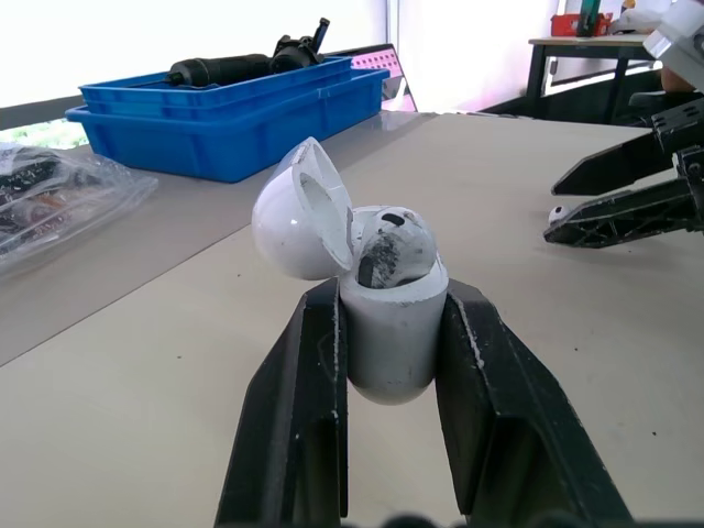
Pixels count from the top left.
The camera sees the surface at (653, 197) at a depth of 218 millimetres.
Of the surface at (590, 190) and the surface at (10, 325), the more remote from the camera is the surface at (590, 190).
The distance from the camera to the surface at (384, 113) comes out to 660 millimetres.
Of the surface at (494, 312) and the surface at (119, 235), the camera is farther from the surface at (119, 235).
